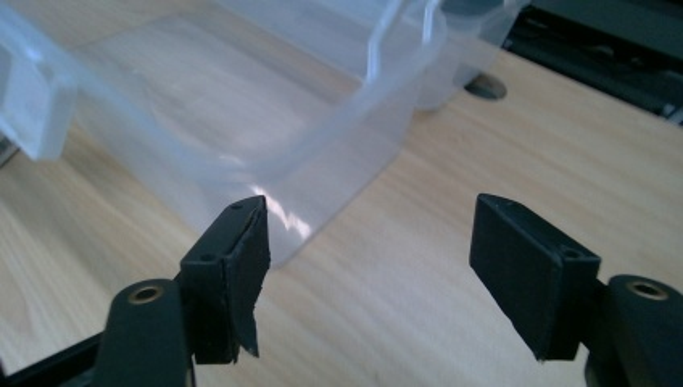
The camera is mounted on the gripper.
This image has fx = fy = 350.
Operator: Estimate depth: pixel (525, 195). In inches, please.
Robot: Pixel (525, 195) sits about 10.8in away.
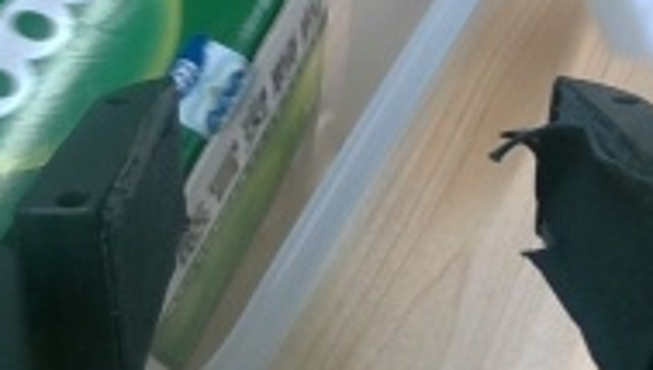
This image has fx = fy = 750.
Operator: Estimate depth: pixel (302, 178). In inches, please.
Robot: Pixel (302, 178) sits about 7.7in away.
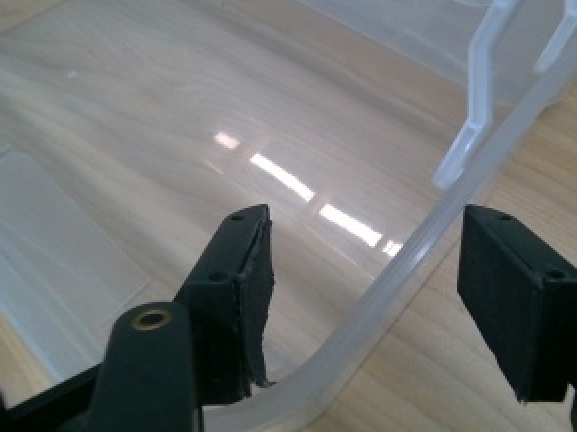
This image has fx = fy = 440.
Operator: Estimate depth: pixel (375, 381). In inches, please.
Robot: Pixel (375, 381) sits about 6.7in away.
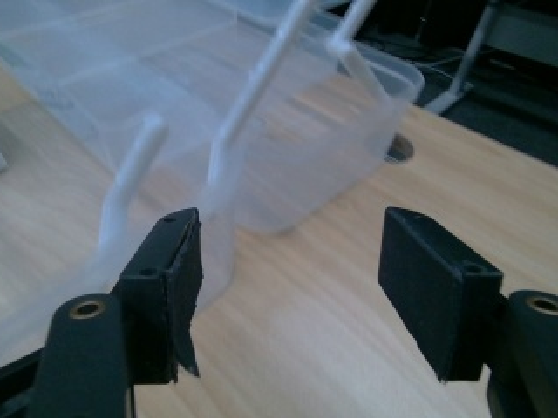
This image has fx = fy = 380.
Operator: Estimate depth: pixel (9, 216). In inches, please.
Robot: Pixel (9, 216) sits about 10.9in away.
